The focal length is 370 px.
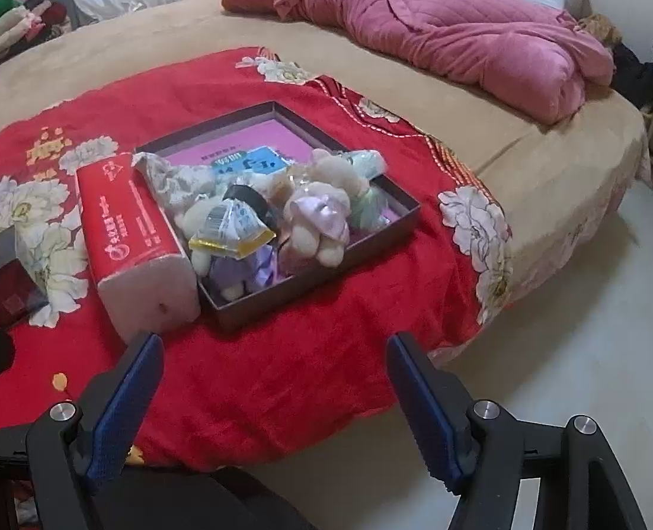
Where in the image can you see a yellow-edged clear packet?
[230,228]

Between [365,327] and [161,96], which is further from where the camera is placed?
[161,96]

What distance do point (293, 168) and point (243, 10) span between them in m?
1.134

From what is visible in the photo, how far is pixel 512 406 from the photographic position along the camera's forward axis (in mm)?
732

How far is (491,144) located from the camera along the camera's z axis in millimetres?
512

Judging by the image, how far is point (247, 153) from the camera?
471mm

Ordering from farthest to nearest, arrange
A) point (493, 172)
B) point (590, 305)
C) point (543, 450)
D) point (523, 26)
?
point (590, 305), point (523, 26), point (493, 172), point (543, 450)

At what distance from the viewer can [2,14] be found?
3.094ft

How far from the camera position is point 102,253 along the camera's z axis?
24.2cm

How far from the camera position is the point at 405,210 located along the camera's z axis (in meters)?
0.387

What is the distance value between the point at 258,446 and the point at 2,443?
24.5 centimetres

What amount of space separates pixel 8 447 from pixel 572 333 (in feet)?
3.639

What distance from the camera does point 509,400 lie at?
0.742m

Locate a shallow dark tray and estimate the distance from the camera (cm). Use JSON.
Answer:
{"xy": [405, 214], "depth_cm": 35.3}

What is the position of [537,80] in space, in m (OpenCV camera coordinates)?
(0.396, -0.318, 0.522)

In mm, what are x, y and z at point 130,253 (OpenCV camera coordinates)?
(-145, -7, 245)

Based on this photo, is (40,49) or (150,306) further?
(40,49)

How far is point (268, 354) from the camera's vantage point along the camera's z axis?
29.2cm

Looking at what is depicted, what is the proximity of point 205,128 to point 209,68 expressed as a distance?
295 mm
